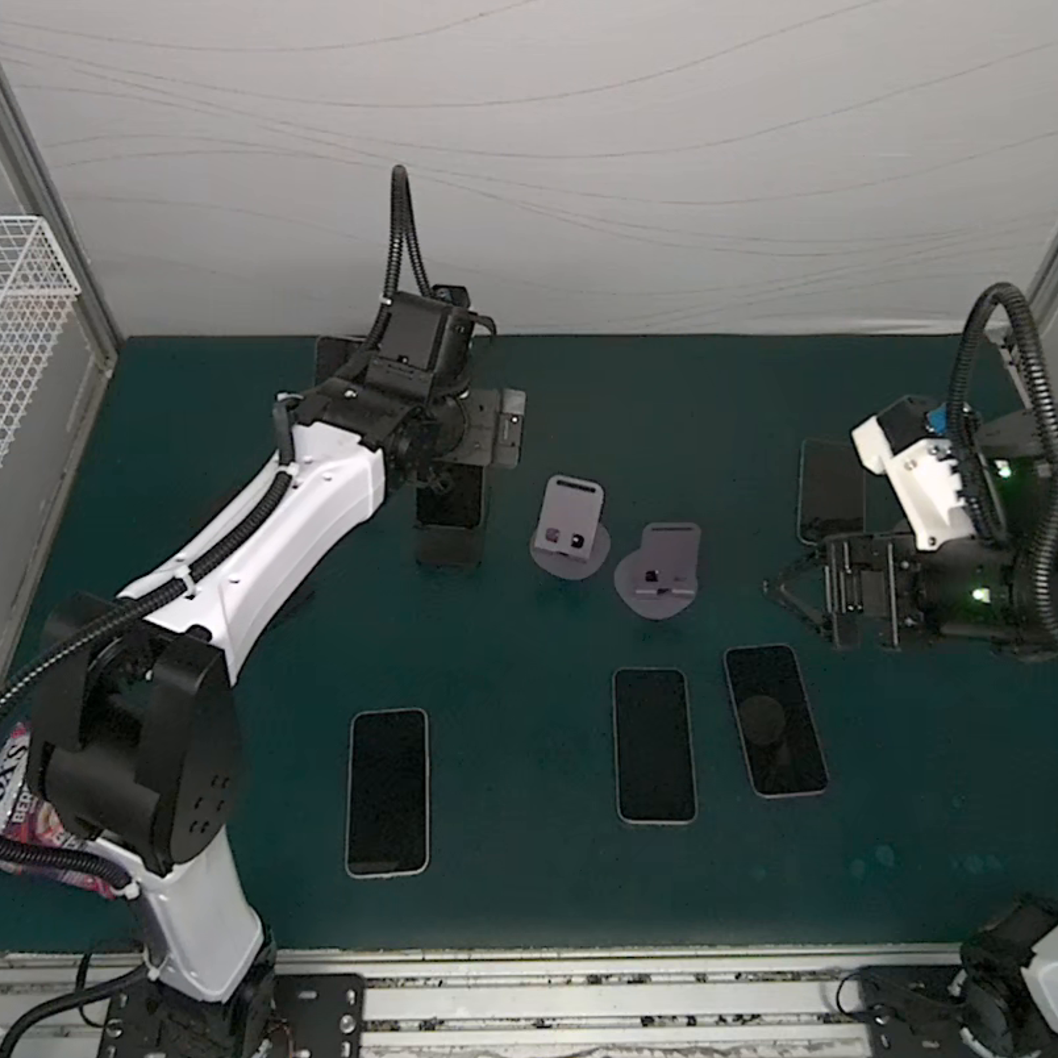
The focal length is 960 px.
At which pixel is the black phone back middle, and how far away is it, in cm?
(445, 503), 100.9 cm
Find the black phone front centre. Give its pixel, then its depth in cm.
(388, 837), 84.6 cm
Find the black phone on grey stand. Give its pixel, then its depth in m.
(653, 709), 0.935 m
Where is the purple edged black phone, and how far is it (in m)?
(777, 705), 0.950 m
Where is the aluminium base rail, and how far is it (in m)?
(623, 1019), 0.769 m
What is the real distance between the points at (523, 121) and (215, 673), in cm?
75.4
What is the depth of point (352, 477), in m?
0.591
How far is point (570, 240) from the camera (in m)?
1.160
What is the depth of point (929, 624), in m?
0.556
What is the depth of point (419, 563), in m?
1.042
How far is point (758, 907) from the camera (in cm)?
81.8
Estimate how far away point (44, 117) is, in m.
1.018
